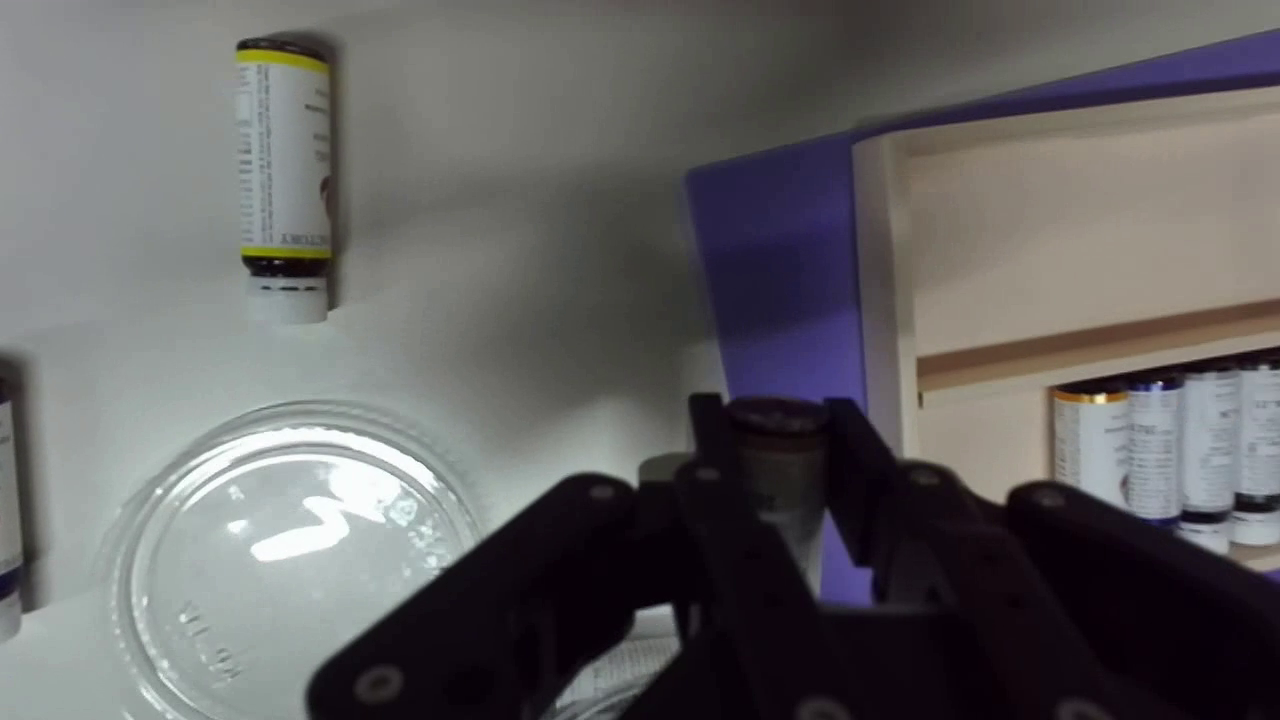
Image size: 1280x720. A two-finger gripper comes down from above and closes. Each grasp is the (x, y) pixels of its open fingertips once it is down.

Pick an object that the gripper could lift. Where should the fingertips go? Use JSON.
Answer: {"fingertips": [[213, 185], [372, 195]]}

